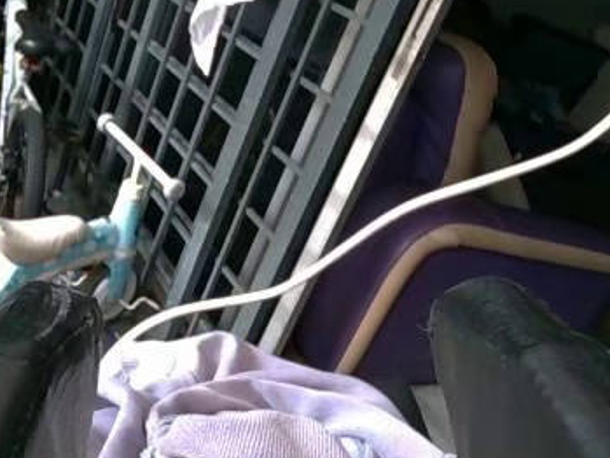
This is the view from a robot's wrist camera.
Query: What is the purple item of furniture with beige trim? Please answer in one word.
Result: Armchair
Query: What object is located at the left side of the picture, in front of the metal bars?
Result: It is a small light blue child's bicycle.
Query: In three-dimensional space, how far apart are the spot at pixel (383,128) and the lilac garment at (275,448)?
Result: 1.0 m
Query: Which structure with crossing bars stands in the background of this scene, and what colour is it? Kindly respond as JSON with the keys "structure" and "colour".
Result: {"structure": "metal grille", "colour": "grey"}
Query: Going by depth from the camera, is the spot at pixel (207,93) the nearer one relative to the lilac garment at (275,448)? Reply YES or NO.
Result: NO
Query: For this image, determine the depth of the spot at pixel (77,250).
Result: 1.4 m
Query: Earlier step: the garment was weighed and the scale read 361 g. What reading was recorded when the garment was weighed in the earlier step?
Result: It was 361 g.
